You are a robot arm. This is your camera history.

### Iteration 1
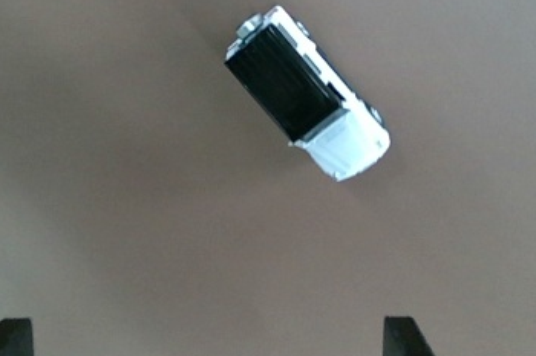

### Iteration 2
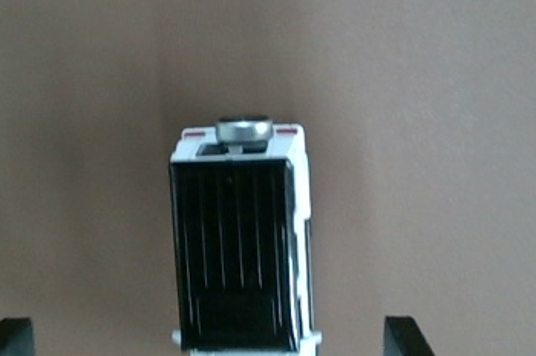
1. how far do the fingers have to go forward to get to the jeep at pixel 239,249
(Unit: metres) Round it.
0.04 meters.
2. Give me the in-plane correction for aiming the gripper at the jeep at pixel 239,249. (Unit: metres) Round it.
0.01 meters to the right / 0.01 meters up.
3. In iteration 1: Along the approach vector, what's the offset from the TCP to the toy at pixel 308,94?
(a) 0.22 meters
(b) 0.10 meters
a
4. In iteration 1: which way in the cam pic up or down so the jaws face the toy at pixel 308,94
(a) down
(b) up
b
